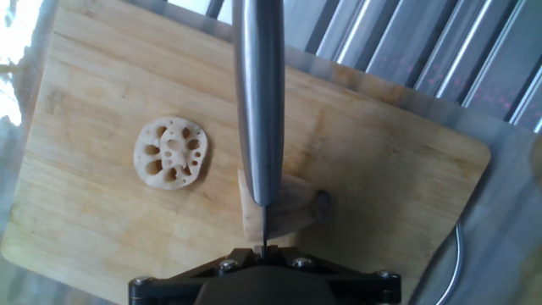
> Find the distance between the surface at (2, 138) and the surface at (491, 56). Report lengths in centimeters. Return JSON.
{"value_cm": 39.7}
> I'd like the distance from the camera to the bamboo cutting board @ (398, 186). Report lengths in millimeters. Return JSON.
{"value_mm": 292}
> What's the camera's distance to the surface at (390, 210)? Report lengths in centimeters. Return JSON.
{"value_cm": 29.6}
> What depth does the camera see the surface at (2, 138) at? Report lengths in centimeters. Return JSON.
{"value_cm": 32.3}
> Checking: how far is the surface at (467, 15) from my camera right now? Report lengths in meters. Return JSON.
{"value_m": 0.282}
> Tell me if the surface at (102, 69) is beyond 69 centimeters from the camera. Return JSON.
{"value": false}
